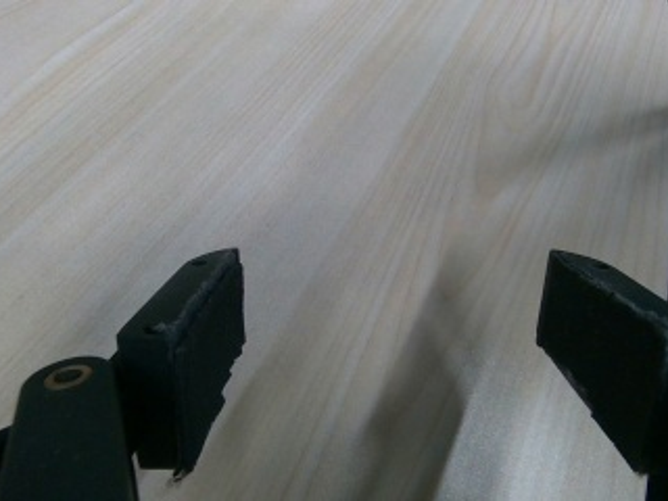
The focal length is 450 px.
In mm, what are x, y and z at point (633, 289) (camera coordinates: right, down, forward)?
(52, 7, 77)

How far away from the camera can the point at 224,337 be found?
8.5 cm

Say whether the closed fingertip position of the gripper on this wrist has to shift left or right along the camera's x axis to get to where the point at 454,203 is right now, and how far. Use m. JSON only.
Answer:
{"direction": "right", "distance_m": 0.026}

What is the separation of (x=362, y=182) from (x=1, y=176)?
4.34 inches

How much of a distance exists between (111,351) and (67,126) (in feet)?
0.26

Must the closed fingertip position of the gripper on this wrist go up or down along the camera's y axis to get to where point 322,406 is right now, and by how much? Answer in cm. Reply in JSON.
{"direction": "down", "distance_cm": 3.4}

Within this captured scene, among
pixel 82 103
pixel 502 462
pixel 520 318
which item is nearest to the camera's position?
pixel 502 462

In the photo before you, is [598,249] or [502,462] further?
[598,249]

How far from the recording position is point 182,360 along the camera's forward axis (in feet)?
0.22

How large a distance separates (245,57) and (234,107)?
26mm

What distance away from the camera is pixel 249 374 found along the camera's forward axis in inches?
4.67

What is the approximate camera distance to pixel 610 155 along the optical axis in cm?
17.2

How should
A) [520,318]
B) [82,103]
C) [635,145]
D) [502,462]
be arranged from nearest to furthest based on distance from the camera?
[502,462], [520,318], [82,103], [635,145]

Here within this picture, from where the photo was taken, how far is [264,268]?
13.3cm

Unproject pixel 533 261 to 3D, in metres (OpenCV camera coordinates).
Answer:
(0.065, 0.004, 0.145)

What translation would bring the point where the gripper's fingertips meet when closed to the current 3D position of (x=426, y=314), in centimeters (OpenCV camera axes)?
(1.2, 1.2, 2.0)

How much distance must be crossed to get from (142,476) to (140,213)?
0.246ft

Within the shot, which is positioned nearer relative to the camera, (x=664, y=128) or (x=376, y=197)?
(x=376, y=197)

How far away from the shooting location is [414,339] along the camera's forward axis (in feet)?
0.42

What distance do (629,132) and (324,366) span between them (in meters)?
0.16

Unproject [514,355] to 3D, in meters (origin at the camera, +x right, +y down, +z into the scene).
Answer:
(0.052, 0.031, 0.129)

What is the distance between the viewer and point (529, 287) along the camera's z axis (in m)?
0.14

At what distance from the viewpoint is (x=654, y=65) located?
20.3 centimetres

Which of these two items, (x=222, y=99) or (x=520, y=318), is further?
(x=222, y=99)

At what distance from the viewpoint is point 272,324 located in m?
0.13

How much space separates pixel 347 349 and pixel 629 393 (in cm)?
7.0

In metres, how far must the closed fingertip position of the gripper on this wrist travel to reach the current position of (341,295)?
0.03
